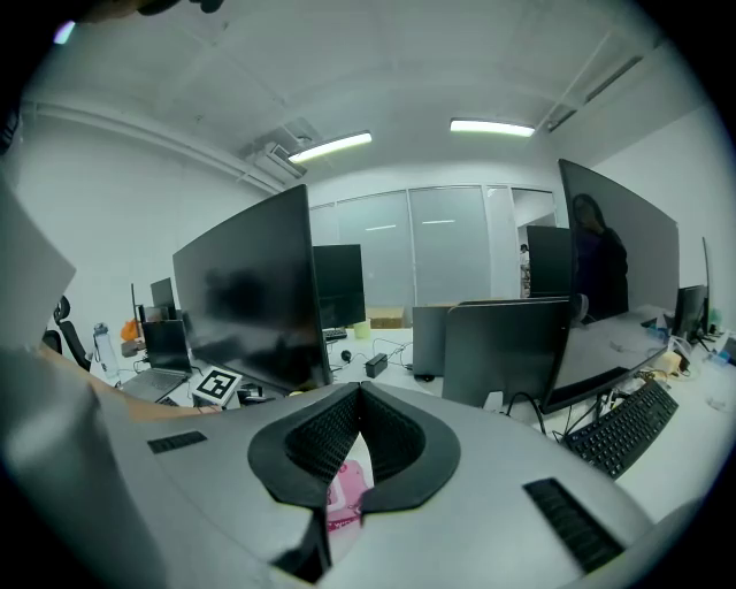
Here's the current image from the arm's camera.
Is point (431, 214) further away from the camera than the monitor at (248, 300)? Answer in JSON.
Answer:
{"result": true}
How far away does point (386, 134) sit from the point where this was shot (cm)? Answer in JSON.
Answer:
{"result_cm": 232.3}
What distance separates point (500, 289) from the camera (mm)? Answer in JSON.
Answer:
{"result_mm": 2324}
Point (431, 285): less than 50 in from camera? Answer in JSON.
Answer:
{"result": false}
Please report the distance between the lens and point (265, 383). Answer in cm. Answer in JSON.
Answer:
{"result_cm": 31.5}
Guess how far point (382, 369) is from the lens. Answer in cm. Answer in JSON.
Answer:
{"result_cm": 56.3}
